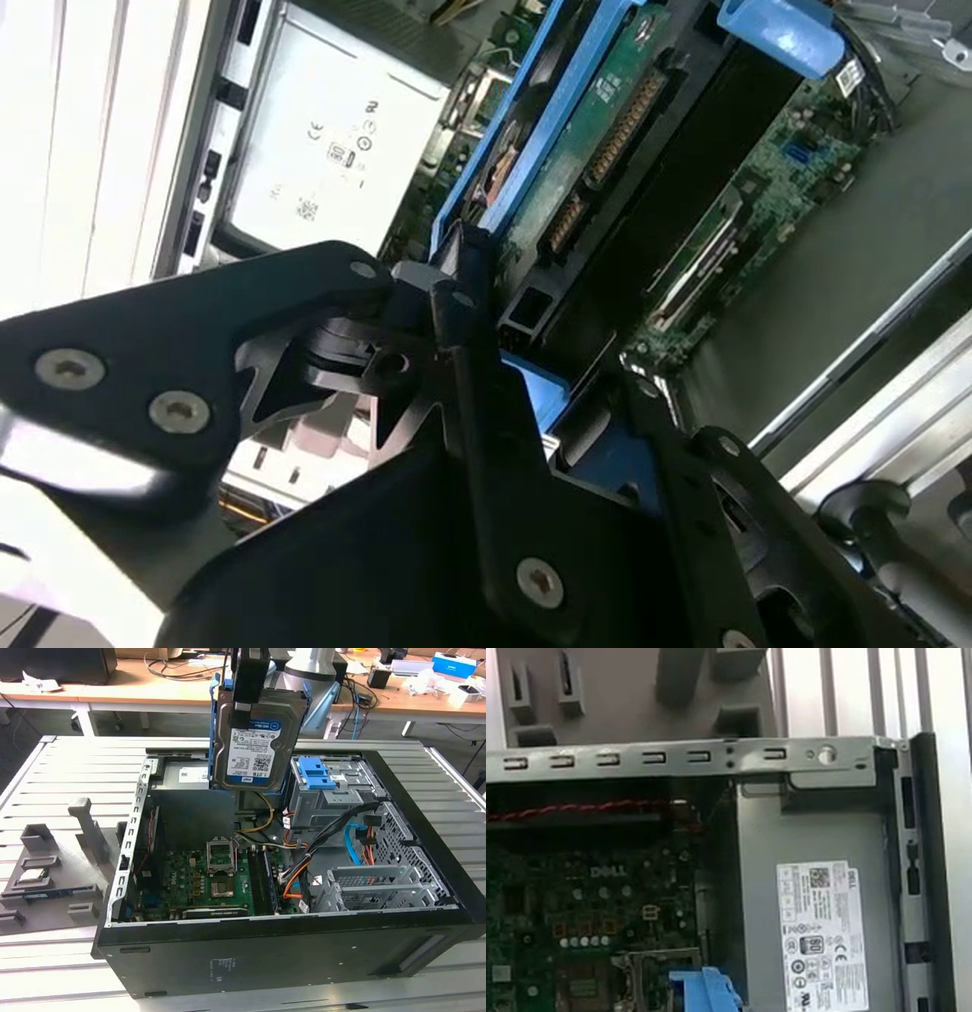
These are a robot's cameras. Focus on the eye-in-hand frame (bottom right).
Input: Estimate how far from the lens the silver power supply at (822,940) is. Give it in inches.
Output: 12.0in
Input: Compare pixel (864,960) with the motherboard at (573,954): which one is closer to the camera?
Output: pixel (864,960)
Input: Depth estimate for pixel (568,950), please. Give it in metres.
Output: 0.415m
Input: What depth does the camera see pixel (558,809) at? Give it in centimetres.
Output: 29.0cm
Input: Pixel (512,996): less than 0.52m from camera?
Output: yes
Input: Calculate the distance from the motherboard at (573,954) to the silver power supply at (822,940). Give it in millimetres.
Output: 197mm
